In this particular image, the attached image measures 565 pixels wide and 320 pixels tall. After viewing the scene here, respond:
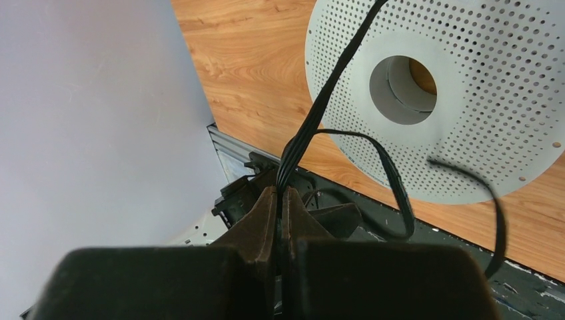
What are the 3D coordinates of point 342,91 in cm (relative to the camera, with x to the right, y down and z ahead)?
(5.7, -6.0, 25.7)

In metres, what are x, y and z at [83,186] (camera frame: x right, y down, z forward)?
(-0.441, 0.063, 0.637)

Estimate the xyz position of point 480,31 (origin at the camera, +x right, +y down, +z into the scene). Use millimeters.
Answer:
(111, -70, 156)

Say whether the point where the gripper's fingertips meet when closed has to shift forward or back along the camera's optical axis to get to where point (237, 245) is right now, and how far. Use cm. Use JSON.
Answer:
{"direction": "back", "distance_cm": 7.4}

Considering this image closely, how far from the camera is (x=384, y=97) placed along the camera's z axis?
24.3 cm

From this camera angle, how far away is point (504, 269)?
0.964 feet

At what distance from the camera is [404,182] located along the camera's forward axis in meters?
0.255

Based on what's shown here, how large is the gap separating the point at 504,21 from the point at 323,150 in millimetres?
301

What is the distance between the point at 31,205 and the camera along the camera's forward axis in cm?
58.9

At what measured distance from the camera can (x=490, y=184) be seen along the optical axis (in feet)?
0.640

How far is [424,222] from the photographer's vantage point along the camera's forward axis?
35.2 centimetres

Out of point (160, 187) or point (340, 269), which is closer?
point (340, 269)

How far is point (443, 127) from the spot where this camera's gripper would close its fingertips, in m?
0.138

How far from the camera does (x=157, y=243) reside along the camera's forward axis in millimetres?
791

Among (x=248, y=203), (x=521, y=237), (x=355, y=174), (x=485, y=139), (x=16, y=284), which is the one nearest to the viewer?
(x=485, y=139)

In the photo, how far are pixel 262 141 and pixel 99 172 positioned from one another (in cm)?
39.0

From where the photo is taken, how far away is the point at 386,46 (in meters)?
0.204

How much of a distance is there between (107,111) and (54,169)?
0.528ft

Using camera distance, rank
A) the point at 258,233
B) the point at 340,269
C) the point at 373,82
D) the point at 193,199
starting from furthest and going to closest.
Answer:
the point at 193,199, the point at 373,82, the point at 258,233, the point at 340,269

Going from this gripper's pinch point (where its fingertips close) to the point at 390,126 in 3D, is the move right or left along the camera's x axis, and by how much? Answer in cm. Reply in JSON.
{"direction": "right", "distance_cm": 9.8}

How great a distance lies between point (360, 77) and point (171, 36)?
0.564 m

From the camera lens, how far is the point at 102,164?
2.126ft

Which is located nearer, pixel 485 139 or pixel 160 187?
pixel 485 139

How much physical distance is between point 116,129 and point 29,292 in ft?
1.353

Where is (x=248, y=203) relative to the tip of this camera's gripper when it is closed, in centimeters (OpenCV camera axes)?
(-4.7, 6.0, 34.5)

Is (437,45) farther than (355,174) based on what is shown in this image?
No

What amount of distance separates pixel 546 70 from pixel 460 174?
0.086 metres
